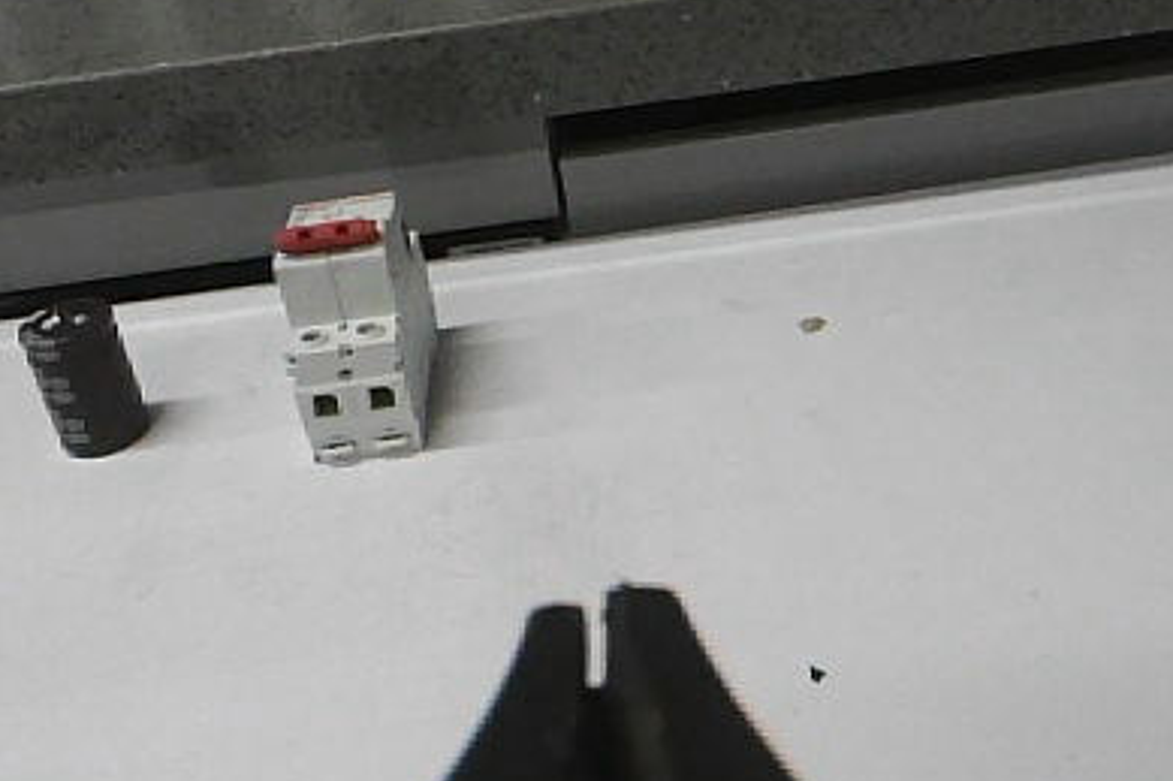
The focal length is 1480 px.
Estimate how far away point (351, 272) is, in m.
0.457
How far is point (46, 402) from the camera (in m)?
0.493
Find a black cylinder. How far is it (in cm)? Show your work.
Location: (73, 348)
Endpoints: (57, 306), (116, 452)
Size in the image = √((116 - 57)² + (452 - 306)²) = 157 px
Real size ≈ 5.2 cm
Depth = focal length · real size / size in the image = 1480 · 5.2 / 157 = 49.0 cm
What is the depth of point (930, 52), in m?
0.530
